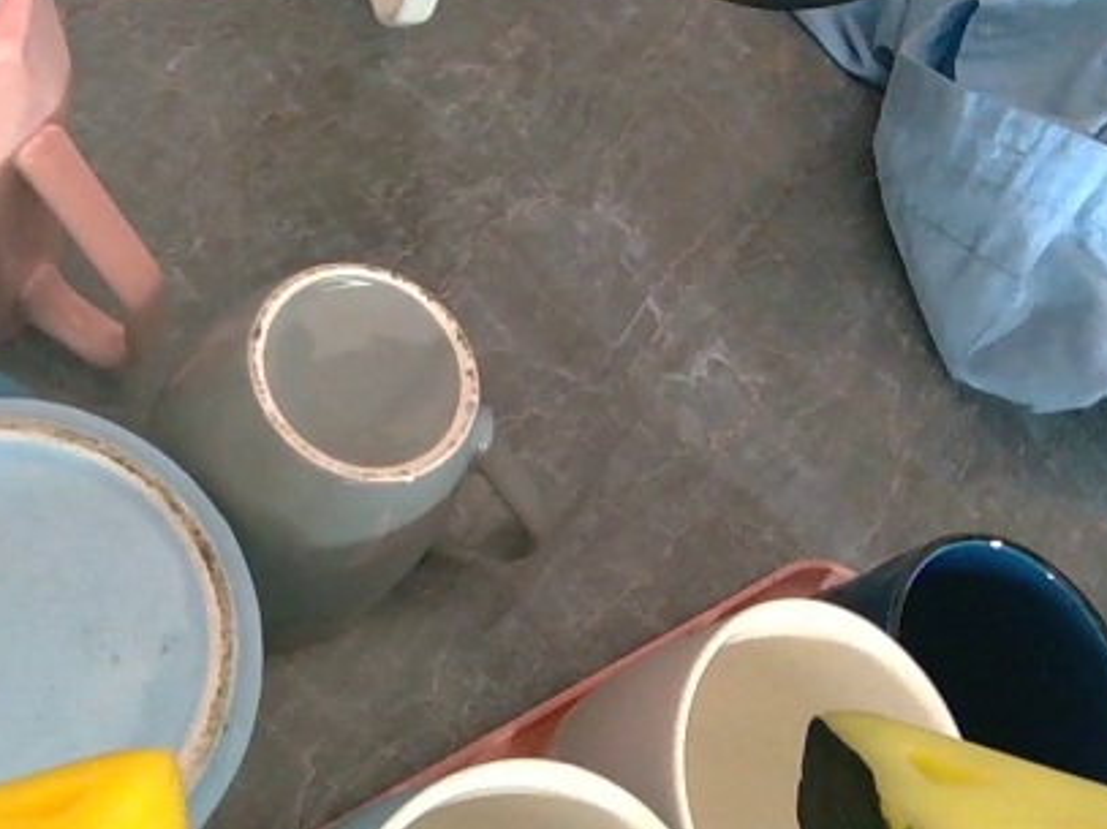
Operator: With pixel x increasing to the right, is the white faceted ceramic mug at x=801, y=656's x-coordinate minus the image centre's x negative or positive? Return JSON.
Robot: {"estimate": "positive"}
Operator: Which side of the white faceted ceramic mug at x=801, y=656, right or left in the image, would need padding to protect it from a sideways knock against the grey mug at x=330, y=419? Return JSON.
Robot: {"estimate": "left"}
